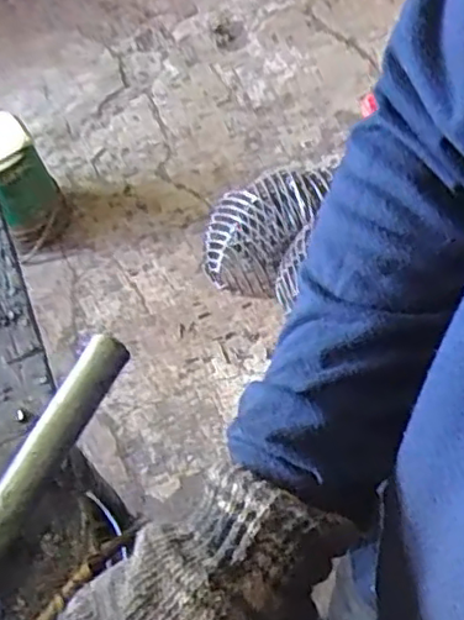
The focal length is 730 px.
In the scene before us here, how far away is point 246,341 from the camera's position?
1549 millimetres

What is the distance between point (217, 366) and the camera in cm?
151.5

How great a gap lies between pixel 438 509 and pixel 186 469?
44.74 inches

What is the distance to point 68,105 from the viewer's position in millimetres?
1955

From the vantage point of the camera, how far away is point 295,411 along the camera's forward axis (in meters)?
0.305

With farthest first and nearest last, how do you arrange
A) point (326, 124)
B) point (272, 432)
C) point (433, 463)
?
point (326, 124) → point (272, 432) → point (433, 463)

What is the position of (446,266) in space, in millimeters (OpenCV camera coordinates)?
(93, -18, 315)

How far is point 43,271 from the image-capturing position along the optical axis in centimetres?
168.3

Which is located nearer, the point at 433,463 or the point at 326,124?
the point at 433,463

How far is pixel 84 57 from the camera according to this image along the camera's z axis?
2102mm

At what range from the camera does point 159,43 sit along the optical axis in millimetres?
2110

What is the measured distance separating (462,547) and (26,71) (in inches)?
78.13

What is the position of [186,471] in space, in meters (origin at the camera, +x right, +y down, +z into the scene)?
(-0.086, 0.308, 1.367)

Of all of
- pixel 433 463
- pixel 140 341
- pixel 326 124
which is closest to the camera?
pixel 433 463

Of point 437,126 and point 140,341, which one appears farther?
point 140,341

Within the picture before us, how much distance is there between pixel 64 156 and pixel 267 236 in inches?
22.78

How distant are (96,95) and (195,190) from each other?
414mm

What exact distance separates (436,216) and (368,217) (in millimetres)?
29

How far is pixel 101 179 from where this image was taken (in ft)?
6.029

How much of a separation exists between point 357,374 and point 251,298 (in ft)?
4.239

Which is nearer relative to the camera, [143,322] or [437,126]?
[437,126]

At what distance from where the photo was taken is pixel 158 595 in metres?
0.274

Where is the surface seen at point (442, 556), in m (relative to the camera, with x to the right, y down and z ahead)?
(0.081, 0.095, 0.263)
